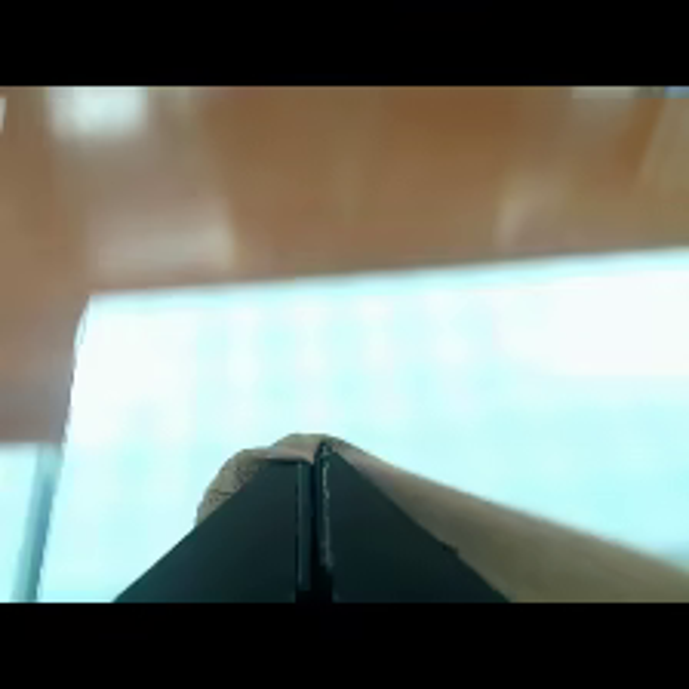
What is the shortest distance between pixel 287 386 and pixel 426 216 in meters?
0.287

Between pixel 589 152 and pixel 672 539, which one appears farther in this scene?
pixel 589 152

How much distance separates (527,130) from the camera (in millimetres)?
971

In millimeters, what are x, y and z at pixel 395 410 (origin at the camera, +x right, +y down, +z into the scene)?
(76, 56, 762)

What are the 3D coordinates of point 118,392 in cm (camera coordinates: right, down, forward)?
(-21.4, 3.8, 78.1)

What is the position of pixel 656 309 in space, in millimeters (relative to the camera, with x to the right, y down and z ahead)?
(369, -52, 812)

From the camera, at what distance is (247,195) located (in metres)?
0.932

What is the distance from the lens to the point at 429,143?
96.5 cm

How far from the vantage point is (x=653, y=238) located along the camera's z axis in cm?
86.8

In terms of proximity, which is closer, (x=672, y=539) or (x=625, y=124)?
(x=672, y=539)

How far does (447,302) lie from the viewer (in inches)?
32.96

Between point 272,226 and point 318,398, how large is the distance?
0.250m

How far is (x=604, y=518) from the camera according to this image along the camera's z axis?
0.677m

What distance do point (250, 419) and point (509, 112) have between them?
22.08 inches

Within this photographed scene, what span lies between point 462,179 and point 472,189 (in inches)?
0.74

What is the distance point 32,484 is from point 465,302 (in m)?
0.497

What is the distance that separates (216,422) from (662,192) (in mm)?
611

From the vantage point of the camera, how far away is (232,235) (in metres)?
0.900

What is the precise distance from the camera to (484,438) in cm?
73.6

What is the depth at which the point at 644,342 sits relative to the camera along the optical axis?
2.586ft
